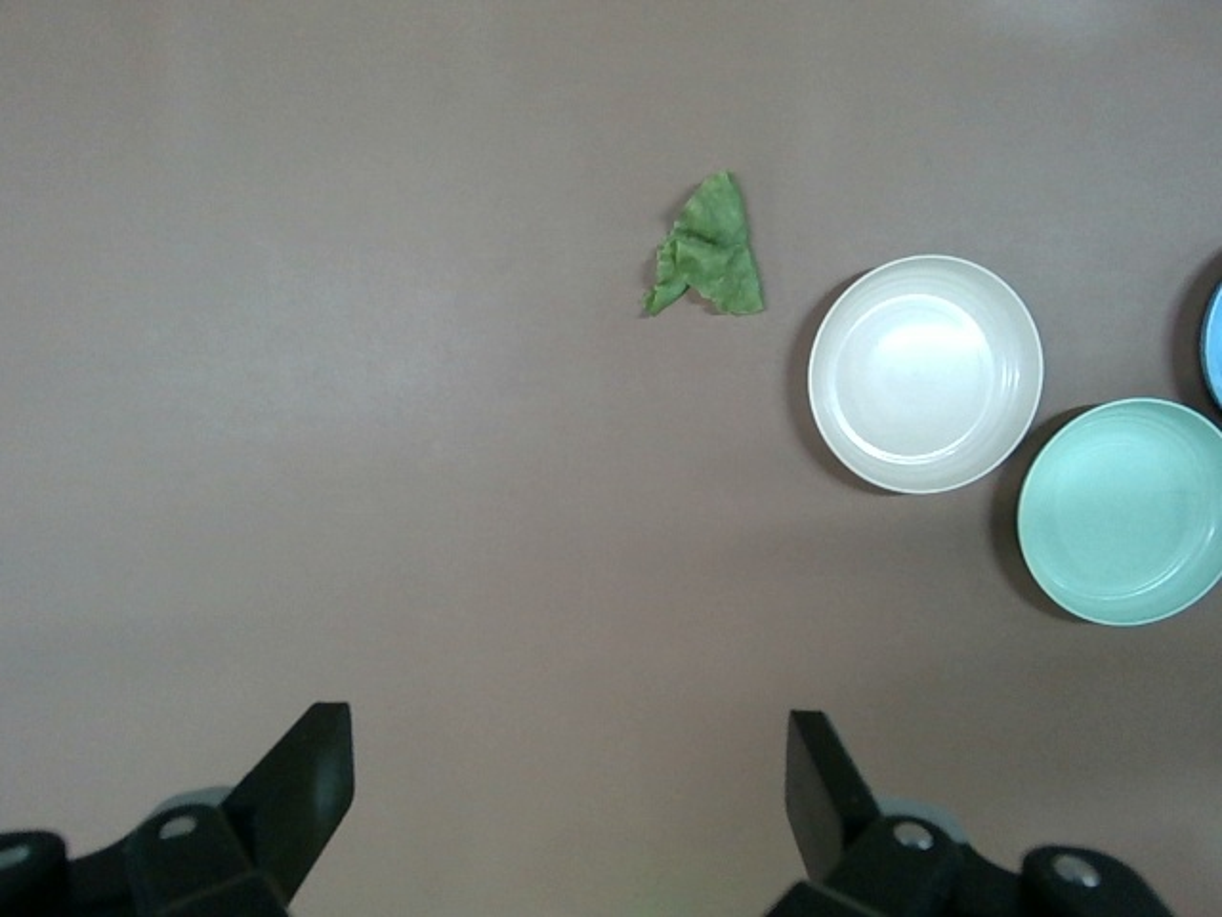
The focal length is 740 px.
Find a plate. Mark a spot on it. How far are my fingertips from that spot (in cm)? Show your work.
Where the fingertips would meet: pixel (570, 746), depth ≈ 16.4 cm
Plate: pixel (927, 358), depth ≈ 62.7 cm
Forward = object depth - fingertip depth = 62.7 - 16.4 = 46.3 cm
Right of the fingertips ≈ 27.4 cm
Down from the fingertips ≈ -15.4 cm
Distance = √(forward² + right² + down²) = √(46.3² + 27.4² + (-15.4)²) = 56.0 cm
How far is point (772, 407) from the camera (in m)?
0.641
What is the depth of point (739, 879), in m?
0.690
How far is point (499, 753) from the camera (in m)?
0.673
